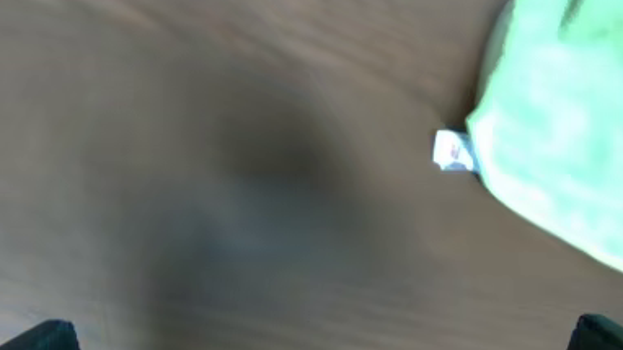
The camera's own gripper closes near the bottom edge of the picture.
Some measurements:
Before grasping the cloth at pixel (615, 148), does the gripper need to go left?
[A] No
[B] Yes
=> A
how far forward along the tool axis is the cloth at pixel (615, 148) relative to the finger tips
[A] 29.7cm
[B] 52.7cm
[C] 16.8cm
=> A
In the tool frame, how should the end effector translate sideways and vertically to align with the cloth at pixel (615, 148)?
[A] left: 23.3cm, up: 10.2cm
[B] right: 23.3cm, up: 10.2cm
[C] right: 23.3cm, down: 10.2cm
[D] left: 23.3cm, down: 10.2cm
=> C
